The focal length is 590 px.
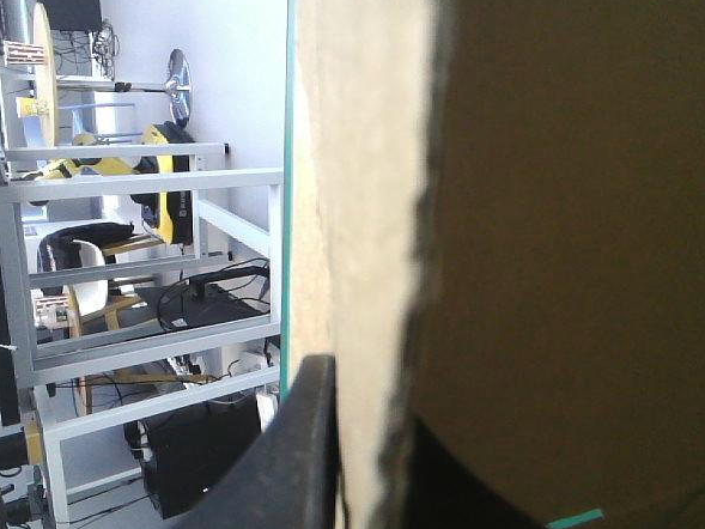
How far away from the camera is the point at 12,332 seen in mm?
2273

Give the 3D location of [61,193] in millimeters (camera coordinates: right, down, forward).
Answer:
(-1190, -293, 2403)

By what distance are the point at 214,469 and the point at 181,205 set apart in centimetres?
222.9

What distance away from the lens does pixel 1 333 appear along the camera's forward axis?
222.5cm

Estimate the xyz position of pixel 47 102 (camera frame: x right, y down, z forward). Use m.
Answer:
(-2.381, -1.269, 4.562)

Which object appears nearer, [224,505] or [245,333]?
[224,505]

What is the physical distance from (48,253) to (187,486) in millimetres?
2871

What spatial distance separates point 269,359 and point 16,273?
1.180m

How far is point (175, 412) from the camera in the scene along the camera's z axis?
262.1 cm

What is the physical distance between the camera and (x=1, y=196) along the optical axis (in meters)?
2.329

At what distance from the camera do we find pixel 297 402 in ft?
0.316

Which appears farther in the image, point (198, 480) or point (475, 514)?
point (198, 480)

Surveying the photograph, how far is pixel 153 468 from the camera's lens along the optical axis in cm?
267.9

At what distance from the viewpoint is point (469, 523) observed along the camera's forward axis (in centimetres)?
6.5

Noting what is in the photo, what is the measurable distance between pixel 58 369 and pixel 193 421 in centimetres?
62.5

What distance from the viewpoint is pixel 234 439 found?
2.784 m

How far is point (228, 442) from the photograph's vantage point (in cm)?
277.4

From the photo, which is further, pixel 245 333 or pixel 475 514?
pixel 245 333

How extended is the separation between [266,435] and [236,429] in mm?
2837

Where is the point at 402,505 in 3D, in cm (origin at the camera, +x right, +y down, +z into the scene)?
(0.6, 2.8, 6.9)

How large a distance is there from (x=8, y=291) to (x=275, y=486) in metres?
2.575
